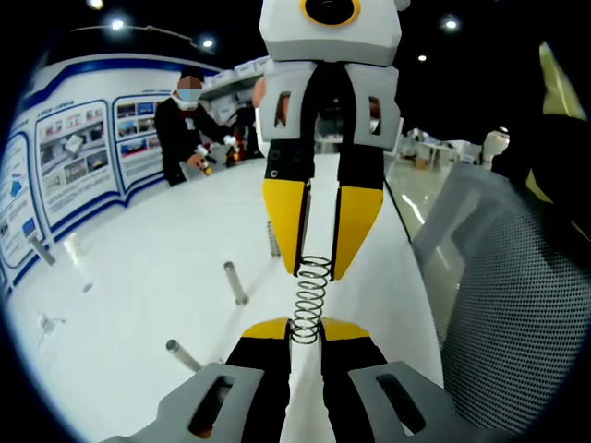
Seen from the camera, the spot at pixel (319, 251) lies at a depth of 31 cm.
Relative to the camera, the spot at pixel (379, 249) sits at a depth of 30 cm.
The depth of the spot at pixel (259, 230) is 39 cm.
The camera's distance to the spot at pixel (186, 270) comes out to 28 cm.
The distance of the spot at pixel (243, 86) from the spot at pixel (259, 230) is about 265 cm.
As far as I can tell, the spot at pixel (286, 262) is 10 cm from the camera.
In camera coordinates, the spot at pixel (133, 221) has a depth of 55 cm.
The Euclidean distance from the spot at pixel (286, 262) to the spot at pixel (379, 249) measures 24 cm.
